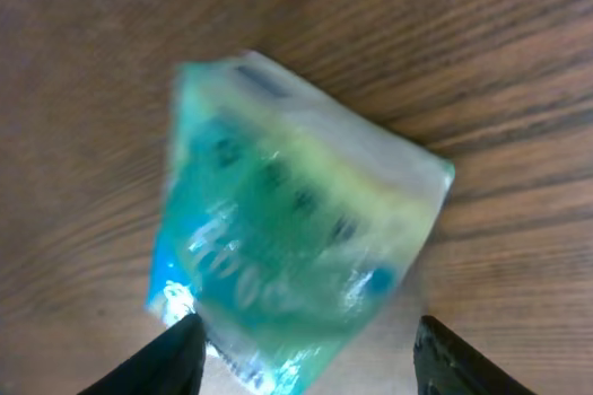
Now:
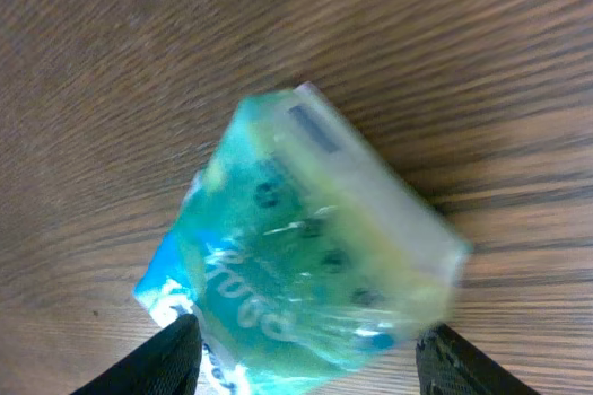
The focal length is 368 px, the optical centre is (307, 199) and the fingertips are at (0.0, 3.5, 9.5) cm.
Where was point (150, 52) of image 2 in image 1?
[122, 35]
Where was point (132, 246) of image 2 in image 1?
[128, 239]
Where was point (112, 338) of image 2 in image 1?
[121, 336]
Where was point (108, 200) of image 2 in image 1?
[101, 194]
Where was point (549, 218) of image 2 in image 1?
[536, 154]
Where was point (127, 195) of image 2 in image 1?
[117, 187]
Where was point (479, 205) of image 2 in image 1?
[463, 150]
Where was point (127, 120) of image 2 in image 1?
[108, 108]
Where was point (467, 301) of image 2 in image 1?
[461, 256]
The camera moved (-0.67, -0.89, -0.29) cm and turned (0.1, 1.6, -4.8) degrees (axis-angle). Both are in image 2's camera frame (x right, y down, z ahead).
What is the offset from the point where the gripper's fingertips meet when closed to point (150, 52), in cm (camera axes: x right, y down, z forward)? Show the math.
Match in image 1: (122, 35)
Lens distortion: small
Corrected for the turn = (122, 35) rotated by (-0.1, -1.6, 4.8) degrees = (124, 18)
Disparity in y = 18 - 52 = -34 px
Pixels from centre = 18 - 199 = -181 px
Depth = (focal length × move down - pixels from centre × move ahead) / disparity = (368 × (-0.89) - (-181) × (-0.29)) / (-34) = (-327.52 - 52.49) / (-34) = -380.01 / (-34) = 11.2 cm
Right of the camera = (x - centre x) × depth / focal length = (150 - 307) × 11.2 / 368 = -4.8 cm
Down from the camera = (y - centre y) × depth / focal length = (52 - 199) × 11.2 / 368 = -4.5 cm
From the fingertips = (right, down, depth) - fingertips = (-4.8, -4.5, 11.2) - (0.0, 3.5, 9.5) = (-4.8, -8.0, 1.7) cm
Between the fingers? no
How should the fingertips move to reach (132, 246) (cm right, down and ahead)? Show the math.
Match in image 1: (128, 239)
Lens distortion: small
Corrected for the turn = (128, 239) rotated by (-0.1, -1.6, 4.8) degrees = (112, 224)
Disparity in y = 224 - 246 = -22 px
Pixels from centre = 224 - 199 = 25 px
Depth = (focal length × move down - pixels from centre × move ahead) / disparity = (368 × (-0.89) - 25 × (-0.29)) / (-22) = (-327.52 - (-7.25)) / (-22) = -320.27 / (-22) = 14.6 cm
Right of the camera = (x - centre x) × depth / focal length = (132 - 307) × 14.6 / 368 = -6.9 cm
Down from the camera = (y - centre y) × depth / focal length = (246 - 199) × 14.6 / 368 = 1.9 cm
From the fingertips = (right, down, depth) - fingertips = (-6.9, 1.9, 14.6) - (0.0, 3.5, 9.5) = (-6.9, -1.6, 5.1) cm
Between the fingers? no
